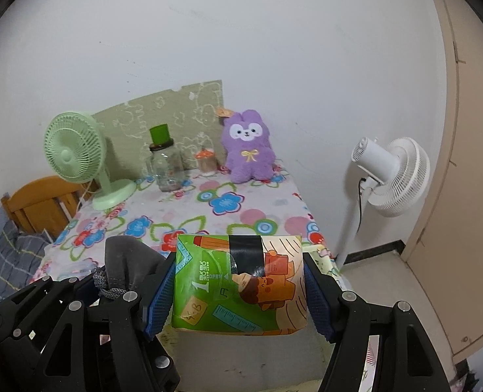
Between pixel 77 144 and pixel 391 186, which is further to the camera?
pixel 391 186

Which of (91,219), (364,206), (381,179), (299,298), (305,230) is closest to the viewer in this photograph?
(299,298)

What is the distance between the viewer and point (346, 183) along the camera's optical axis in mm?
752

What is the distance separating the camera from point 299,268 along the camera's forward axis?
9.7 cm

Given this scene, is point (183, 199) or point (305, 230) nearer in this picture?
point (305, 230)

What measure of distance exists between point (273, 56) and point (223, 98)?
20.8cm

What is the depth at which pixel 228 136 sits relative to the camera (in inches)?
21.66

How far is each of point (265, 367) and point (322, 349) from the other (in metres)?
0.068

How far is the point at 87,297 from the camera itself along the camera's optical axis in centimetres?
9.2

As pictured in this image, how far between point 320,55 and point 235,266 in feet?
2.246

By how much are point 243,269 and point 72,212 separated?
0.973 metres

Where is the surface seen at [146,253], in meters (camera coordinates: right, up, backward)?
(-0.063, -0.038, -0.121)

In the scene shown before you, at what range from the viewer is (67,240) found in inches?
15.87

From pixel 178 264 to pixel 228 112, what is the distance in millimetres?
564

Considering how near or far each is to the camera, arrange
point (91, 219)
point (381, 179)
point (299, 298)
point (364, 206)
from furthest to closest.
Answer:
1. point (364, 206)
2. point (381, 179)
3. point (91, 219)
4. point (299, 298)

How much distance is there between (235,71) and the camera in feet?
1.730

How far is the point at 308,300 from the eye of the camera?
88mm

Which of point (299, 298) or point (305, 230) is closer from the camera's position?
point (299, 298)

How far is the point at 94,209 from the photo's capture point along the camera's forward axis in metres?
0.531

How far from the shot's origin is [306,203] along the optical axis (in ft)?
2.589

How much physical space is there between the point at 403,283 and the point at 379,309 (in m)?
1.303

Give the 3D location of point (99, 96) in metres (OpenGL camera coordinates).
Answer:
(-0.483, 0.349, -0.504)

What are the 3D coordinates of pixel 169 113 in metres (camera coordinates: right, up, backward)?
(-0.228, 0.265, -0.579)
